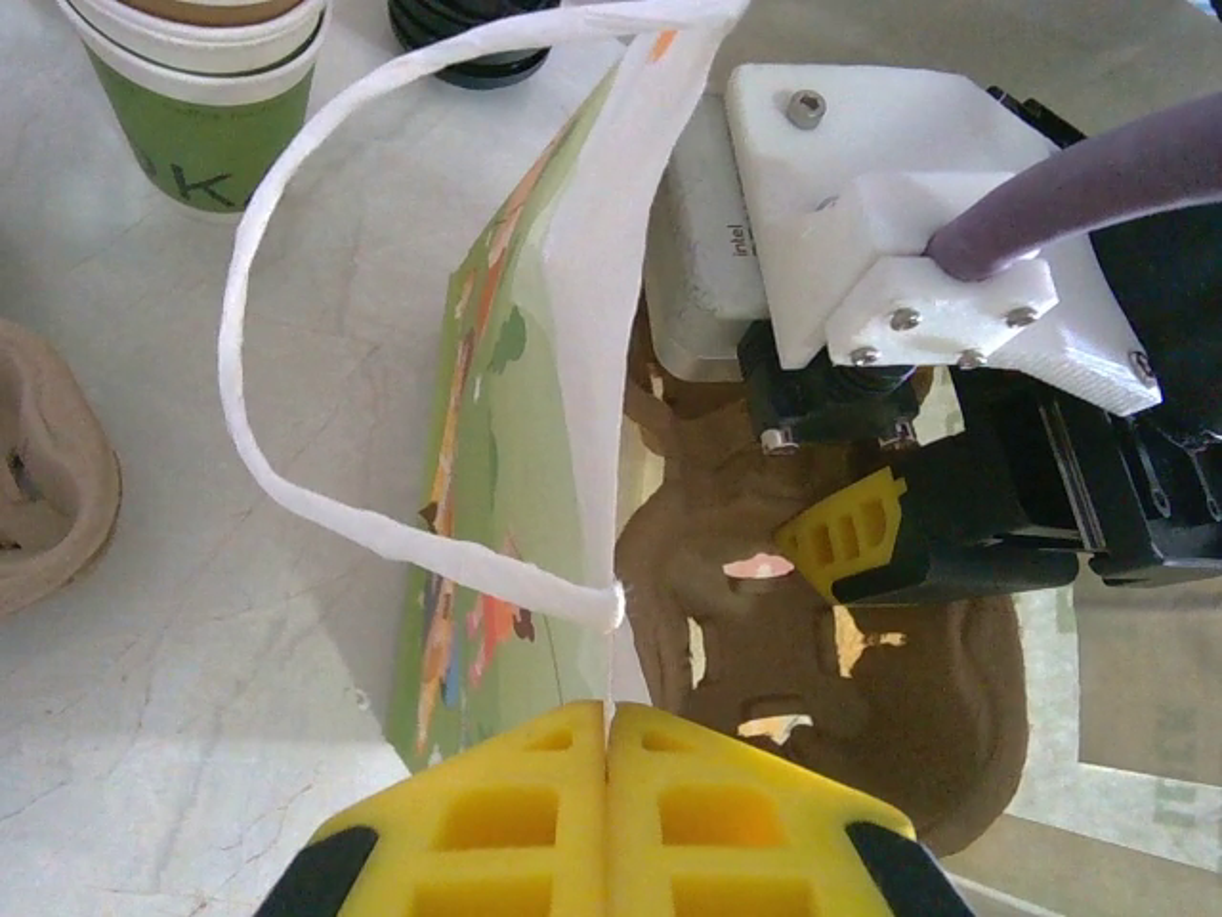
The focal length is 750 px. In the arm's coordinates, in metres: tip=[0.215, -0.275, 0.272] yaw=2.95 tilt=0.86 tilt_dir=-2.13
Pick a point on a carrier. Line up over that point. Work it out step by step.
Carrier: pixel (842, 648)
Going straight down, the gripper lands at: (371, 728)
Gap right in the picture ≈ 0.111 m
Gap up in the picture ≈ 0.022 m
Picture right, in the arm's axes = (cos(yaw), sin(yaw)) = (cos(2.95), sin(2.95)) = (-0.982, 0.190)
Picture up, in the arm's axes = (-sin(yaw), cos(yaw)) = (-0.190, -0.982)
Move = gap right · picture right + gap up · picture up = 0.111 · (-0.982, 0.190) + 0.022 · (-0.190, -0.982) = (-0.113, -0.001) m
Goal = tip + move = (0.215, -0.275) + (-0.113, -0.001) = (0.102, -0.276) m
Distance to move = √((-0.113)² + (-0.001)²) = 0.113 m
Lined up before the move (within 0.02 m)? 0.113 ≥ 0.02, so no
